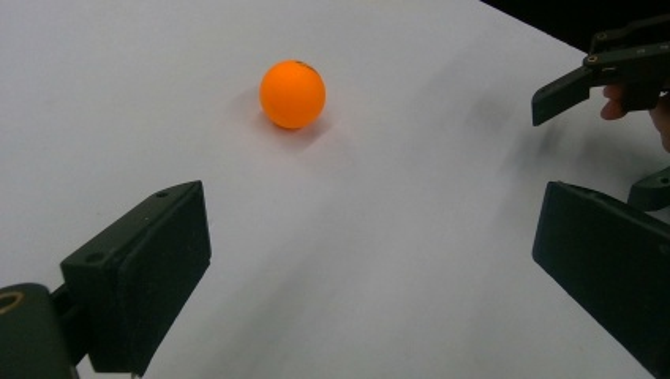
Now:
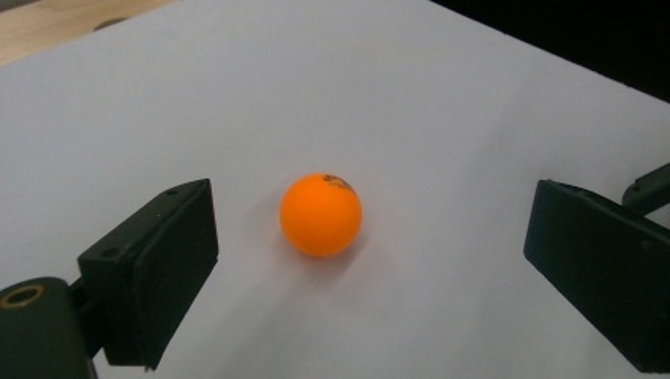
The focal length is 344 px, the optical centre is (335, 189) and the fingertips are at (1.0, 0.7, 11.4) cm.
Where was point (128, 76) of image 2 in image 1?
out of view
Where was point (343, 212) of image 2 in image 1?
[310, 90]
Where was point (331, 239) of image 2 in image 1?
[299, 109]
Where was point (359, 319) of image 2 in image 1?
[319, 176]
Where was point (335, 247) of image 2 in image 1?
[302, 120]
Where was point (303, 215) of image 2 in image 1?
[277, 93]
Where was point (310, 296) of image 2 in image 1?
[282, 158]
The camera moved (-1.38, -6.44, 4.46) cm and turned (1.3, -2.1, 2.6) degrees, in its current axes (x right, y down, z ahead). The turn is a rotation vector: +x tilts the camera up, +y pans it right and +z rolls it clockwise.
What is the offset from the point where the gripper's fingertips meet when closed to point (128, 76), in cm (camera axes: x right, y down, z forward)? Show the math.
In image 1: out of view, so can't triangulate
Estimated depth ≈ 23.6 cm
Right of the camera ≈ -14.3 cm
Down from the camera ≈ -7.9 cm
From the fingertips = (right, down, depth) - fingertips = (-14.3, -7.9, 23.6) - (1.0, 0.7, 11.4) = (-15.3, -8.6, 12.2) cm
Is that point where the fingertips would close? no
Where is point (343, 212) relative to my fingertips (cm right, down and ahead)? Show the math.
In image 1: (310, 90)
Lens distortion: small
Corrected for the turn = (310, 90) rotated by (-1.3, 2.1, -2.6) degrees = (319, 100)
Disparity in y = 100 - 212 = -112 px
Pixels from centre = 100 - 189 = -89 px
Depth = (focal length · move down - pixels from centre · move ahead) / disparity = (344 · (-6.44) - (-89) · 4.46) / (-112) = (-2215.36 - (-396.94)) / (-112) = -1818.42 / (-112) = 16.2 cm
Right of the camera = (x - centre x) · depth / focal length = (343 - 335) · 16.2 / 344 = 0.4 cm
Down from the camera = (y - centre y) · depth / focal length = (212 - 189) · 16.2 / 344 = 1.1 cm
From the fingertips = (right, down, depth) - fingertips = (0.4, 1.1, 16.2) - (1.0, 0.7, 11.4) = (-0.6, 0.4, 4.8) cm
Is that point where the fingertips would close? no
